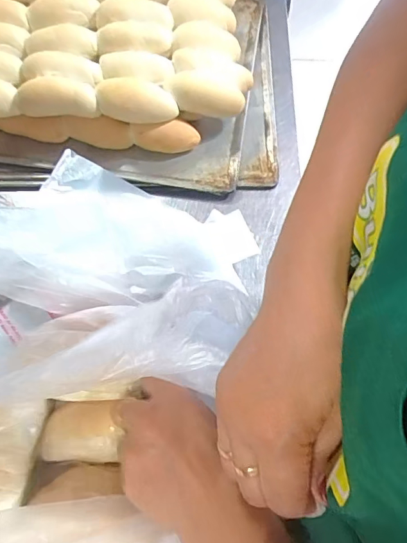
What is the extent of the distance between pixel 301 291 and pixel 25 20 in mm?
501

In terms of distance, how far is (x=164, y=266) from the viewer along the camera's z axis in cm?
43.5

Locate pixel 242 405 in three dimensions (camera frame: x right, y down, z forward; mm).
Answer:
(19, 65, 208)

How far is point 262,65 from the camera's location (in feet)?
1.92

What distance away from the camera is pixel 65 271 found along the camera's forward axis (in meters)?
0.42

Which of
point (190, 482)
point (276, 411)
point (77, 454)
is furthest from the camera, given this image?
point (77, 454)

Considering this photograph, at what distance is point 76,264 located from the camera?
0.43 metres

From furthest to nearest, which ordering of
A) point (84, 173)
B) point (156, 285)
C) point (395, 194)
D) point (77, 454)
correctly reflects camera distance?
point (84, 173)
point (156, 285)
point (77, 454)
point (395, 194)

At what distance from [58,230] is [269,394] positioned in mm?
314

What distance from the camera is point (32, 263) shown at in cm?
42.4

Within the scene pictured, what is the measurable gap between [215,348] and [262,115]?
37.8 cm

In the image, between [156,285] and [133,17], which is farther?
[133,17]

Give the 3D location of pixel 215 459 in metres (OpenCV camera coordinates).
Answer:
(0.008, 0.119, 0.273)

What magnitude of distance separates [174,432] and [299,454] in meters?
0.11

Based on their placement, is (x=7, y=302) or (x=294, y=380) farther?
(x=7, y=302)

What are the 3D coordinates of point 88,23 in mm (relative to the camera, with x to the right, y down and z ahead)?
(-137, -297, 530)

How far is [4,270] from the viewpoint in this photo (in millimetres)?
439

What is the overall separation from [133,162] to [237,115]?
0.14 meters

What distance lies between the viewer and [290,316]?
8.50 inches

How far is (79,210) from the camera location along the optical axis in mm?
467

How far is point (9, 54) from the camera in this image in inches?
19.75

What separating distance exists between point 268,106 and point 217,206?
0.16m

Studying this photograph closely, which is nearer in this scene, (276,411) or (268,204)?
(276,411)
